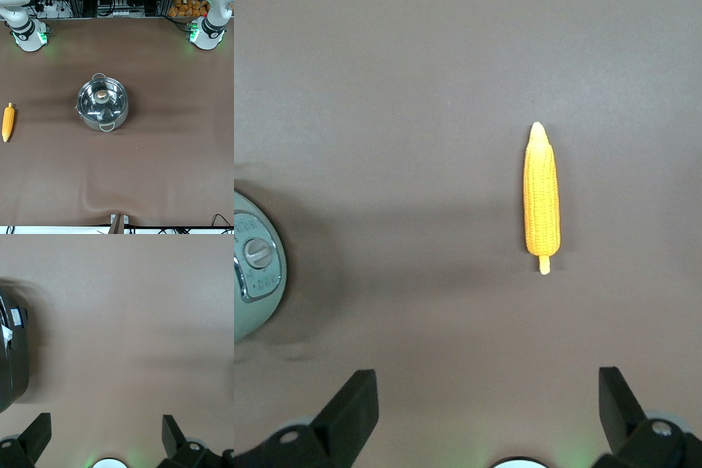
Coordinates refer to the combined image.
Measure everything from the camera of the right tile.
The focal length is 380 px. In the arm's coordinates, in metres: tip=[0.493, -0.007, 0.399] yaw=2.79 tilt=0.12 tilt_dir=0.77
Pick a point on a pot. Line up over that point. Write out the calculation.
Pot: pixel (234, 264)
Spot straight below the gripper: (517, 216)
Error right in the image ~ -0.347 m
Error up in the image ~ -0.040 m
Image right, in the arm's axes = (cos(yaw), sin(yaw)) = (cos(2.79), sin(2.79)) = (-0.939, 0.344)
Image up, in the arm's axes = (-sin(yaw), cos(yaw)) = (-0.344, -0.939)
Move = error right * image right + error up * image up = -0.347 * (-0.939, 0.344) + (-0.040) * (-0.344, -0.939) = (0.340, -0.082) m
Goal = tip + move = (0.493, -0.007) + (0.340, -0.082) = (0.833, -0.089) m
Distance to move = sqrt(0.340**2 + (-0.082)**2) = 0.350 m
Lined up already (within 0.02 m)? 0.350 >= 0.02, so no
